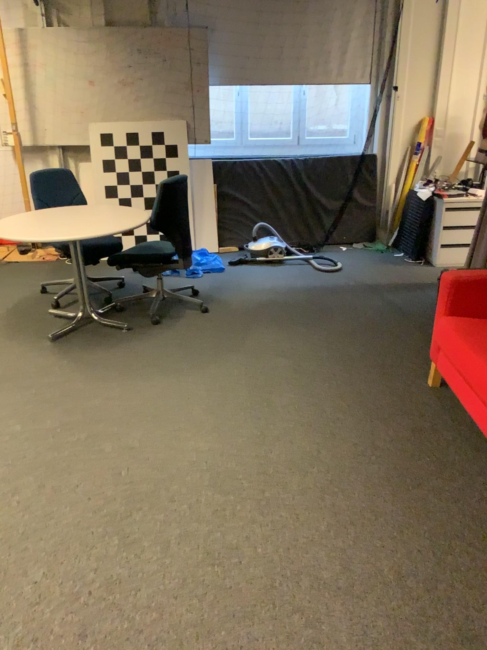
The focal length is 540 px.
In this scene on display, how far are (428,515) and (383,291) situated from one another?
8.24ft

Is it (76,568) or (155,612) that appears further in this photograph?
(76,568)

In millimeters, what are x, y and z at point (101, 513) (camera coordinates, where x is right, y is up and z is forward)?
(-536, -741, 2053)

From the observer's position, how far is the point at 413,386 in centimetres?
292

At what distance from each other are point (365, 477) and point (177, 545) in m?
0.82

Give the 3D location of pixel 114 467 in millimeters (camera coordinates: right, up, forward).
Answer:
(-549, -638, 2311)

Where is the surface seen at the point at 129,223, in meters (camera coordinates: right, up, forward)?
(-0.74, 0.62, 3.53)

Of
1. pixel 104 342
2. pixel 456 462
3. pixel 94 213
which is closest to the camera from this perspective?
pixel 456 462

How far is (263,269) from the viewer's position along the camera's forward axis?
4.86 metres

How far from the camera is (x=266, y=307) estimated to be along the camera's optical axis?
4.03 meters

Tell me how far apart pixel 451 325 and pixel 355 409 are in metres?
0.62

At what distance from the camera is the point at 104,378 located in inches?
120

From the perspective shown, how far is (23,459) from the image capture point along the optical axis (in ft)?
7.74

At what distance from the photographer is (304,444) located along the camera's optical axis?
2451 mm

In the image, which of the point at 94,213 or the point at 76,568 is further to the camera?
the point at 94,213

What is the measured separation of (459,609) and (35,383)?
91.0 inches

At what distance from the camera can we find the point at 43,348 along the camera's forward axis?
11.2 ft

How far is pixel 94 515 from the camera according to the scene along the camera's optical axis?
2.04m

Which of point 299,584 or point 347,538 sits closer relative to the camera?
point 299,584

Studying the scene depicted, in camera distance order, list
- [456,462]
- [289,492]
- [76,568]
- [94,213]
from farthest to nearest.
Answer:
[94,213], [456,462], [289,492], [76,568]

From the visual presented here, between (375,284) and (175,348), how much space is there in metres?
1.92

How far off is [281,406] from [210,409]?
362 millimetres

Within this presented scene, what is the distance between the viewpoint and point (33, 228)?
3.39m
